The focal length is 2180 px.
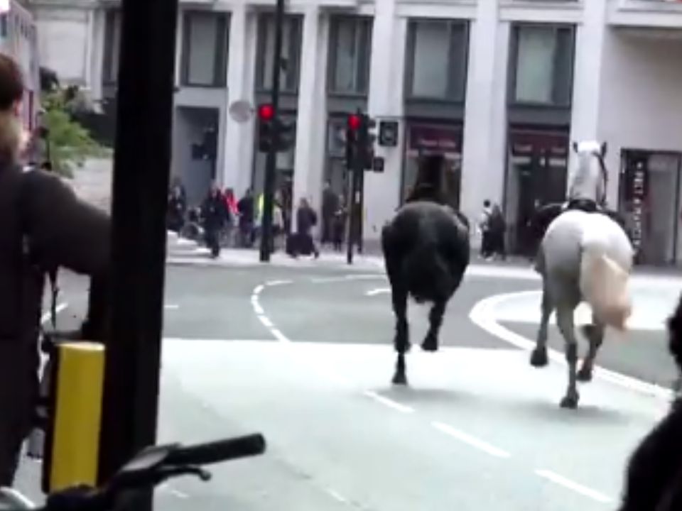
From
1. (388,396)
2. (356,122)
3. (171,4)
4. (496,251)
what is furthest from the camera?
(496,251)

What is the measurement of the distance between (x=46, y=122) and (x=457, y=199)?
5.89m

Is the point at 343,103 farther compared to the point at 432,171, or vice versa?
the point at 343,103

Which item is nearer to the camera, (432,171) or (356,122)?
(432,171)

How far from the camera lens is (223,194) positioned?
5075 centimetres

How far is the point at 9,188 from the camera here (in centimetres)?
450

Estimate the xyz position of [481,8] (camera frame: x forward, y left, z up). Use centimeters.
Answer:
(5965, -384, 677)

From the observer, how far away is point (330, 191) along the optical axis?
5879 centimetres

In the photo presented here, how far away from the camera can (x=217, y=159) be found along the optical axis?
6157 cm

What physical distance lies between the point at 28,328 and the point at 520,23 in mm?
56015

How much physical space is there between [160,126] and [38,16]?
51.2 m

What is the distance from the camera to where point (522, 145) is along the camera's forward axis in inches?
2348

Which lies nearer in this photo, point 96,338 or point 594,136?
point 96,338

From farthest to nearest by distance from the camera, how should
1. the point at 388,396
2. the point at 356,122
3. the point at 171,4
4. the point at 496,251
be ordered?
the point at 496,251 > the point at 356,122 > the point at 388,396 > the point at 171,4

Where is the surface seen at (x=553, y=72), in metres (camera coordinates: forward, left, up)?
(59.63, -5.82, 5.02)

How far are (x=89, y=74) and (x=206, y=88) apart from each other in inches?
193

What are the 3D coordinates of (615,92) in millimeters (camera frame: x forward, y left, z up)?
(58489, -7366, 4374)

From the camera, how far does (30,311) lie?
14.8 ft

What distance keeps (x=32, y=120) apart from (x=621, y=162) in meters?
47.3

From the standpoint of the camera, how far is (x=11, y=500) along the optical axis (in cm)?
257

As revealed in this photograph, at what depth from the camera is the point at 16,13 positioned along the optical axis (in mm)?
13256

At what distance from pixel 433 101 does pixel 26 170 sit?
185 feet

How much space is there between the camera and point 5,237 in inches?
176
